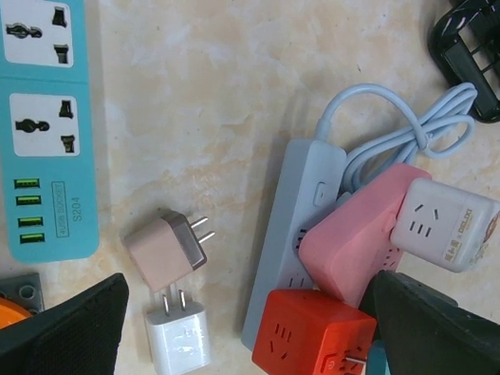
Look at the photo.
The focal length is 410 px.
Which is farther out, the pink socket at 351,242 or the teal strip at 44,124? The pink socket, by depth.
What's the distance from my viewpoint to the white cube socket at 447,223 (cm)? I'd say 29.5 cm.
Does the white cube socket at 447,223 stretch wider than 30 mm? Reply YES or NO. YES
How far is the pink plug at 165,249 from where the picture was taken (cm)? Roughly 27.6 cm from the viewpoint.
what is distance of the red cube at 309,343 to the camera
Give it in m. 0.271 m from the camera.
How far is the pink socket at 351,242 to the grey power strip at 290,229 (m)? approx 0.045 m
